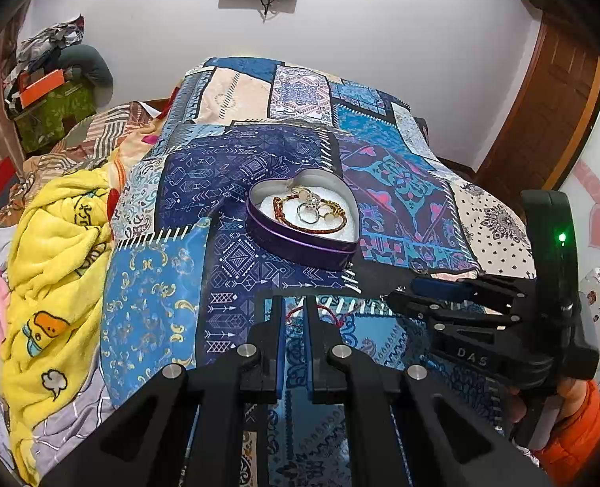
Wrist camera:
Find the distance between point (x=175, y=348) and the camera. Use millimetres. Somewhere near 151 mm.
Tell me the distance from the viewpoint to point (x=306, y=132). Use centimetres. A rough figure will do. Looks like 31 cm.
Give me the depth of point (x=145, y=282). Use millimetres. Somewhere near 202 mm.
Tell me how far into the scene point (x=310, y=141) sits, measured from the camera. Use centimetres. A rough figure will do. Estimated at 30 cm.
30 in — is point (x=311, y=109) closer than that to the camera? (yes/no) Yes
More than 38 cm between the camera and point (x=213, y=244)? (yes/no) No
